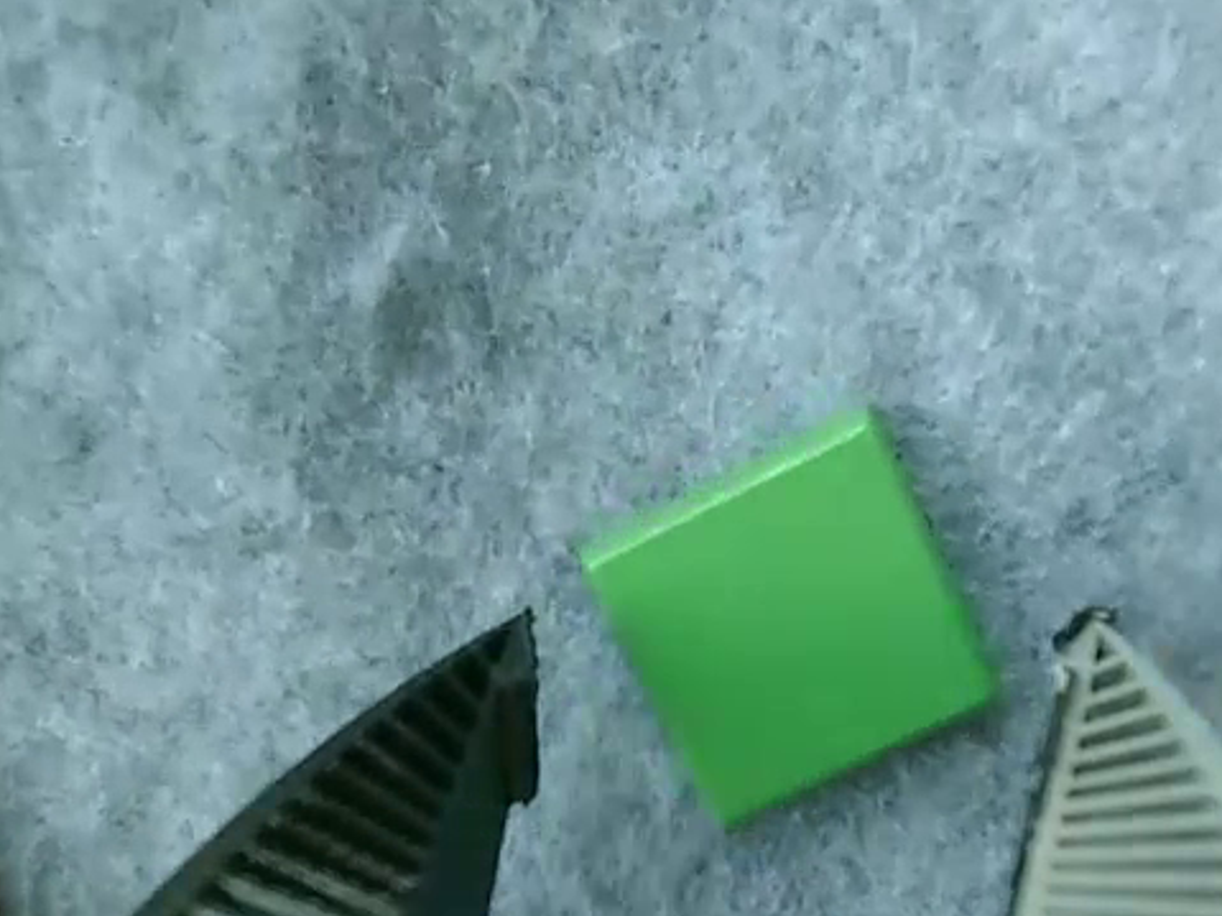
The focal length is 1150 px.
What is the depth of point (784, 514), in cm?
12.5
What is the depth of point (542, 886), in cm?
14.0
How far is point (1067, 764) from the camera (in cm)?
9.9
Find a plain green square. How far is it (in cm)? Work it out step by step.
Pixel: (787, 611)
Opposite edges: (648, 691), (937, 550)
Size in pixels = sqrt((937 - 648)^2 + (691 - 550)^2) = 322 px
True size: about 3.5 cm
Distance from the camera = focal length * true size / size in pixels = 1150 * 3.5 / 322 = 12.5 cm
